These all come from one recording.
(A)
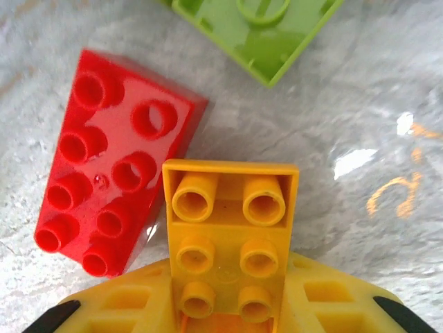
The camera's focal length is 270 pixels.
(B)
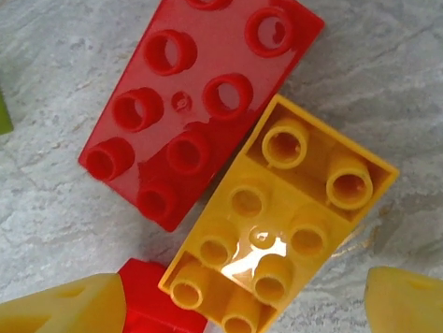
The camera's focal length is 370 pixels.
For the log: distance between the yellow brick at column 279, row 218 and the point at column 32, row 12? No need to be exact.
About 9 cm.
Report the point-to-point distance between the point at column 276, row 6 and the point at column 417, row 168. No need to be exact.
About 6 cm.
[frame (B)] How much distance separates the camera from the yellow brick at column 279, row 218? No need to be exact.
About 9 cm.
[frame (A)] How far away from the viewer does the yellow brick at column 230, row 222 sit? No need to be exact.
About 7 cm.
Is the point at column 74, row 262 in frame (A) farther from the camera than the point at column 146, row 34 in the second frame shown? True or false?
True.
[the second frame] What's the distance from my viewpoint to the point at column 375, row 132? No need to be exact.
About 9 cm.
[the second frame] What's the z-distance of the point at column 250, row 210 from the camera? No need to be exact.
About 9 cm.
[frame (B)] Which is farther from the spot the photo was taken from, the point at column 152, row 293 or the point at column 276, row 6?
The point at column 152, row 293.
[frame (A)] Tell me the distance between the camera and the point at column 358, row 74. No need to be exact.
About 8 cm.
